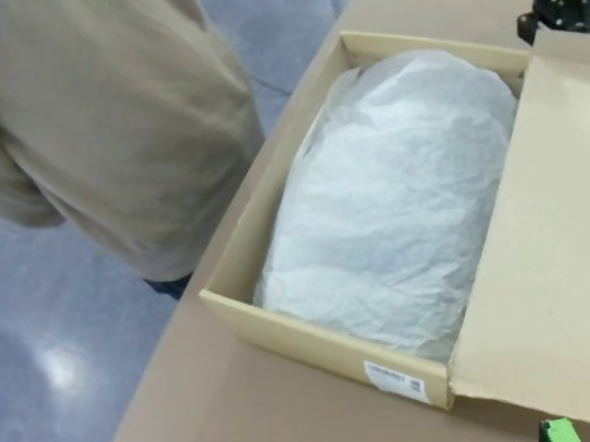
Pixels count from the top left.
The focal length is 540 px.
Input: Quick check: how far is the point at (142, 355) from the box seen at (316, 342)? Tell me briefly.
Output: Around 125.5 cm, point to point.
Input: From this vantage point, how far off is the box seen at (316, 342)? Tell me briefly.
Output: 41.7 cm from the camera.
Input: Estimate, in the real 3D scene, the distance from the point at (24, 178) to the point at (360, 308). Tell me briefly.
Output: roughly 37.7 cm
Input: What distance is the point at (333, 20) from the camera at? Tell me briefly.
Output: 213.4 cm or so.
Input: Find the depth of the point at (446, 411). Tell me briefly.
Output: Somewhere near 44.7 cm.
Input: is the point at (24, 178) more distant from the lens than the point at (206, 290)
Reply YES or NO.
Output: YES
Input: For this image, determine the depth of the point at (360, 308). Tell me briefly.
Output: 41.0 cm from the camera.
Input: Tell which is farther away: the point at (142, 355) or the point at (222, 394). Tell me briefly.
Output: My answer is the point at (142, 355).
